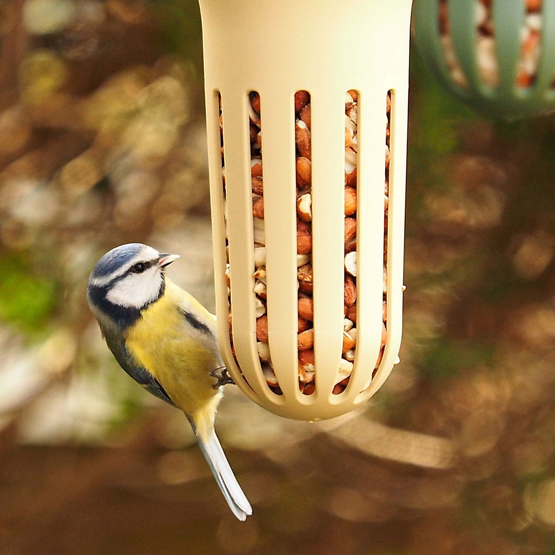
Q1. For this image, determine the depth of the blue tit located at (165, 345).
A: 47.9cm B: 71.4cm
A1. A: 47.9cm

Q2. Compared to 2.2cm, is the blue tit located at (165, 345) wider?
A: No B: Yes
A2. B: Yes

Q3. Measure the blue tit located at (165, 345) for me, longest side.
A: 11.0cm B: 5.3cm
A3. A: 11.0cm

